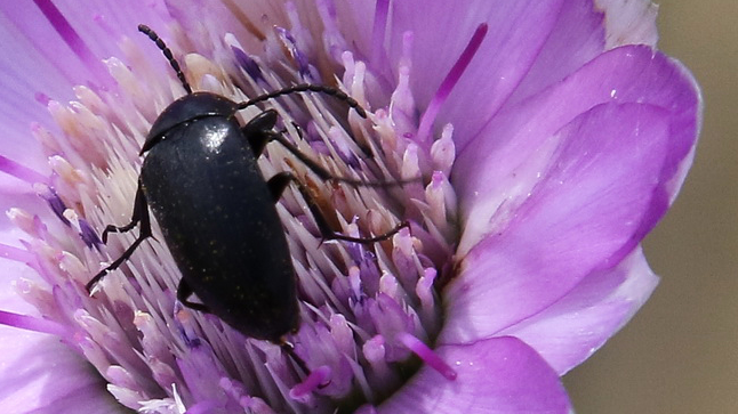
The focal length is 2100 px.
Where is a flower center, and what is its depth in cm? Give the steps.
Location: (325, 219)
Edge pixels: (34, 303), (449, 184)
Apparent size = √((449 − 34)² + (303 − 184)²) = 432 px
Actual size ≈ 1.5 cm
Depth = focal length × actual size / apparent size = 2100 × 1.5 / 432 = 7.3 cm
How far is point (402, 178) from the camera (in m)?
0.071
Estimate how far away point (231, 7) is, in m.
0.075
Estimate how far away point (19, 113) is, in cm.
7.9
